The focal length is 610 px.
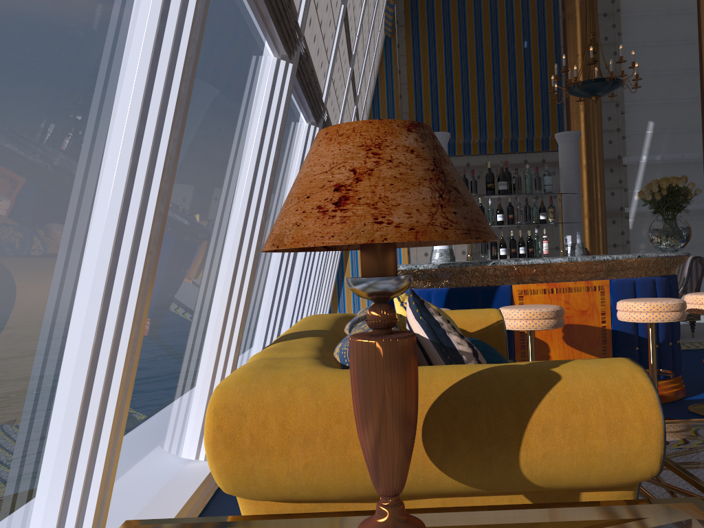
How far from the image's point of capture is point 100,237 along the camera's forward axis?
2279 millimetres

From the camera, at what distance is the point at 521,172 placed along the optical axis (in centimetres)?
549

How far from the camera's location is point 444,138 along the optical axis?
5299 mm

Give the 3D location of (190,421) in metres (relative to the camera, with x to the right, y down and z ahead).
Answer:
(-0.75, 0.65, 2.61)

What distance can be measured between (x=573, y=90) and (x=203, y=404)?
616cm

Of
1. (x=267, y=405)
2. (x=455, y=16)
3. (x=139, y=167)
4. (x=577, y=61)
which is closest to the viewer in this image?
(x=267, y=405)

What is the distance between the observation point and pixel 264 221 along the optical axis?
127 inches

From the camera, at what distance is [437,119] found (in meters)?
10.5

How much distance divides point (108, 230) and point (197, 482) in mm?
1650

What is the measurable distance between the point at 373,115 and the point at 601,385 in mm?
9821

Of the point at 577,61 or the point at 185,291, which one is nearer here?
the point at 577,61

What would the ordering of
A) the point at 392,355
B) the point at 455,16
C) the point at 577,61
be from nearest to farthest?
1. the point at 392,355
2. the point at 577,61
3. the point at 455,16

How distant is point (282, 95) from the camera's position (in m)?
3.18

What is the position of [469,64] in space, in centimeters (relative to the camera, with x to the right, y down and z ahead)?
(180, -354, 1052)

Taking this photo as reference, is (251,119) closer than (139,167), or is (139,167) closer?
(139,167)

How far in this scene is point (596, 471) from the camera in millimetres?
1290

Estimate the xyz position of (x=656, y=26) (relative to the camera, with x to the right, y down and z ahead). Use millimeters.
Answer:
(5000, -4183, 10454)

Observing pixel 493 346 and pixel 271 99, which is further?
pixel 271 99

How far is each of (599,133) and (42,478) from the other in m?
8.49

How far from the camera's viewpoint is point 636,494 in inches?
55.8

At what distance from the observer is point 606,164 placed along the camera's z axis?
10659mm

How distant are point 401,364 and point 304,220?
12.6 inches

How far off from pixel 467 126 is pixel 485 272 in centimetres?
705
